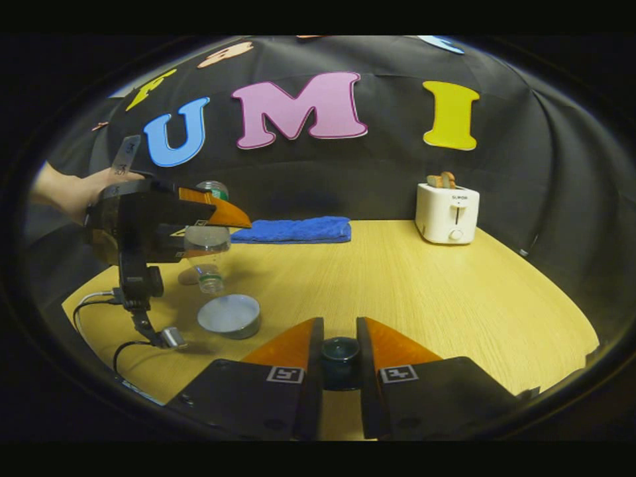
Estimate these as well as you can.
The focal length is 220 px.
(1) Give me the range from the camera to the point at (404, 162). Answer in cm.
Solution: 56.0 cm
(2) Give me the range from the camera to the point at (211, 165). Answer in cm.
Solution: 63.3 cm
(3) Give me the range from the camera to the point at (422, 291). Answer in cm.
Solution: 31.2 cm
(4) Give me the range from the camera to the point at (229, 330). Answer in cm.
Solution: 22.8 cm
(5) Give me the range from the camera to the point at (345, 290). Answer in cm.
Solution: 35.0 cm
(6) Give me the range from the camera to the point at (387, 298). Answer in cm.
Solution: 31.3 cm
